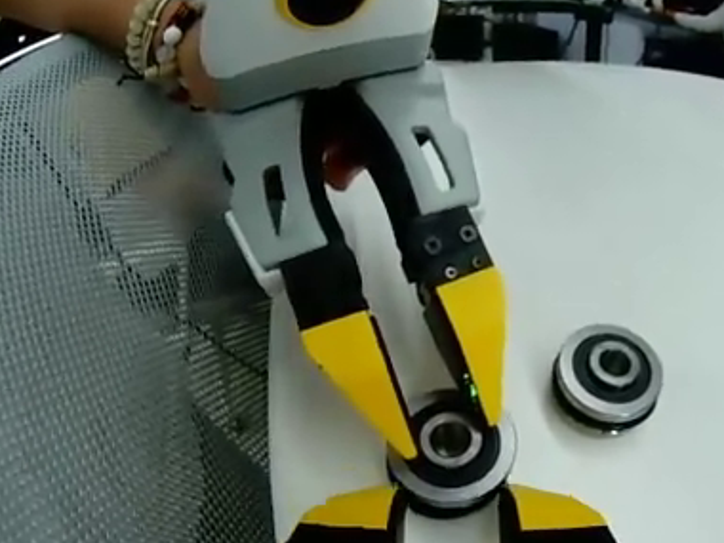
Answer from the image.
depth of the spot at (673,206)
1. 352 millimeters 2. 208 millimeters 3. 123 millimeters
2. 208 millimeters
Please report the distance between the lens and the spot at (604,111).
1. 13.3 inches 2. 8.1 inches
1. 13.3 inches
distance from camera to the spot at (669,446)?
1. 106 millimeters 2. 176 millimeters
1. 106 millimeters
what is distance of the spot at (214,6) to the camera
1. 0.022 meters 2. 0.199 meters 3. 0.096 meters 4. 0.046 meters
3. 0.096 meters
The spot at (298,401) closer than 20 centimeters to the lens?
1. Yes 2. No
1. Yes
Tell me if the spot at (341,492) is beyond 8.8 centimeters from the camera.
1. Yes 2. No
1. Yes
